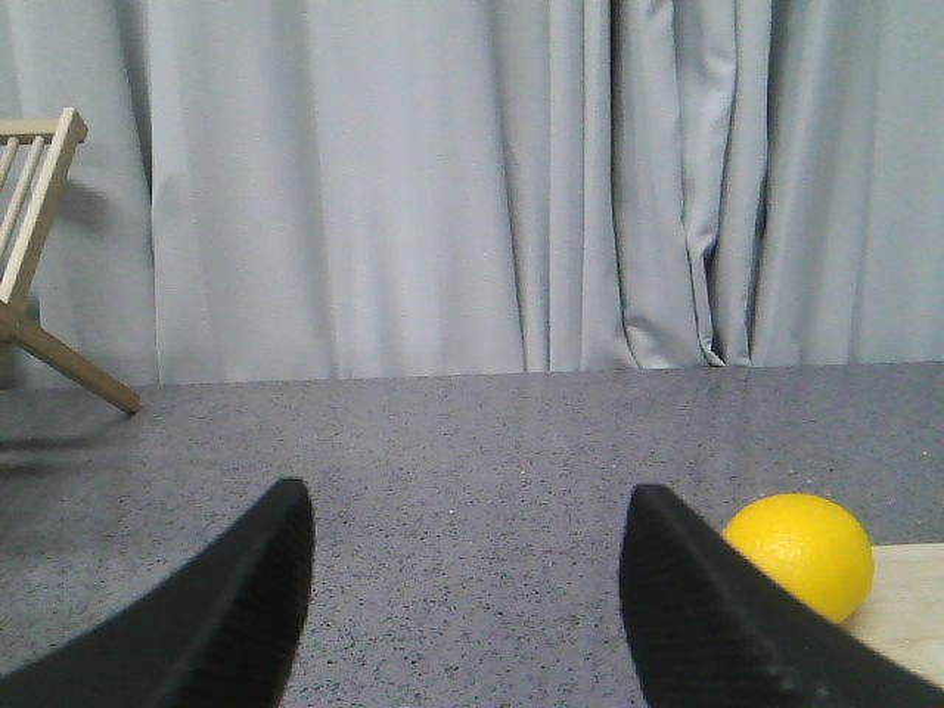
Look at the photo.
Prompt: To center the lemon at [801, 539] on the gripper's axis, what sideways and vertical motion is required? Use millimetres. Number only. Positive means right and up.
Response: [+159, -146]

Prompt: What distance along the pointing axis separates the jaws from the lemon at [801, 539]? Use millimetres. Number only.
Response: 191

